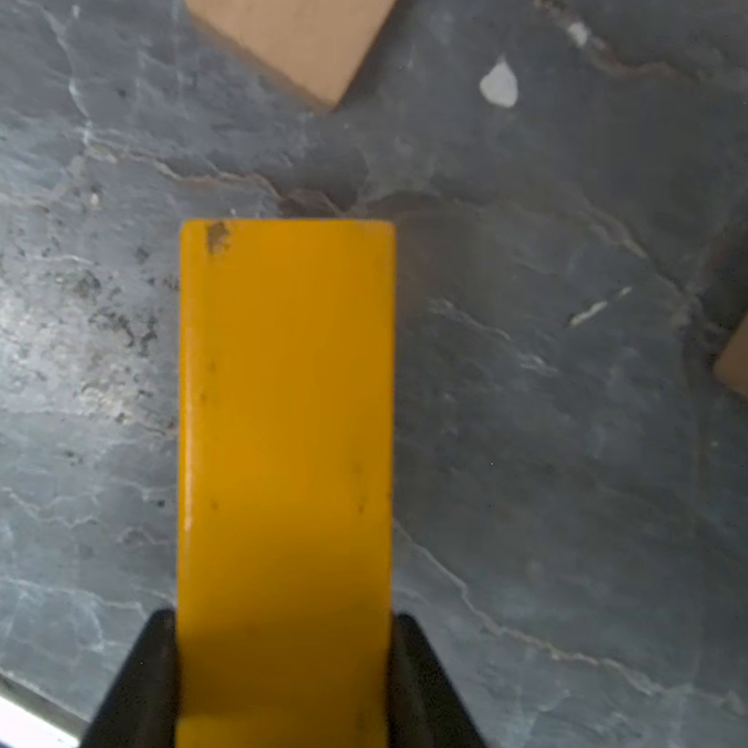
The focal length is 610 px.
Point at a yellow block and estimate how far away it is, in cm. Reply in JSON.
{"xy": [286, 288], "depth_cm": 7.7}
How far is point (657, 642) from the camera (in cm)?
13.2
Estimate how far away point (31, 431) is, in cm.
12.2
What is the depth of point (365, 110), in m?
0.115
